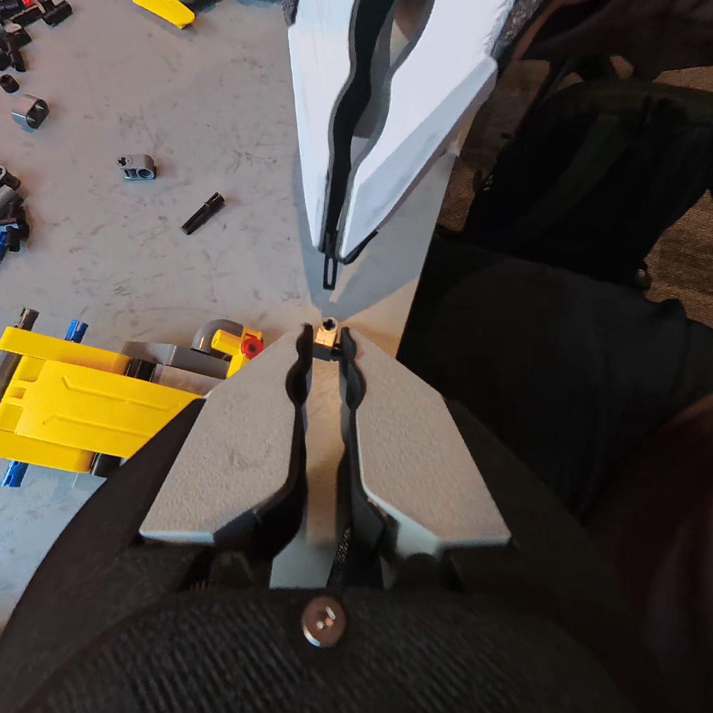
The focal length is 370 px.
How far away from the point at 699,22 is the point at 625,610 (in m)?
0.25

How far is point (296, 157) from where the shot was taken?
0.589 feet

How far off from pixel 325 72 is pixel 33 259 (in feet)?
0.48

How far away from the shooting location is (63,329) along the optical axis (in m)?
0.14

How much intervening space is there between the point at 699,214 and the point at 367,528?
137.8 cm

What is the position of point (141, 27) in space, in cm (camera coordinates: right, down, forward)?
(-11.9, -17.9, 19.5)

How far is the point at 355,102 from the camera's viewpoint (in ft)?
0.38

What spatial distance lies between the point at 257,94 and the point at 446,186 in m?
0.11

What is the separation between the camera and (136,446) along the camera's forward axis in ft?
0.36

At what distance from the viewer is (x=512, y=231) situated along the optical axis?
73.4 centimetres

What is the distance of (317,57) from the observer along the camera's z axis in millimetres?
110

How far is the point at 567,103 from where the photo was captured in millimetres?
584

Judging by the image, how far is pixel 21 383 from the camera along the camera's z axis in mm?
108

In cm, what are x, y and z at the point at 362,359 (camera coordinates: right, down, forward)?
(0.1, 0.1, 11.0)

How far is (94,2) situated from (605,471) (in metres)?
0.41

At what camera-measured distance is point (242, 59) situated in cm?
19.4

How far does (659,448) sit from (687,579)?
0.09 m

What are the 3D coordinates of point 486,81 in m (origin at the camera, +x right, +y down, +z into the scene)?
(0.033, -0.072, 0.102)
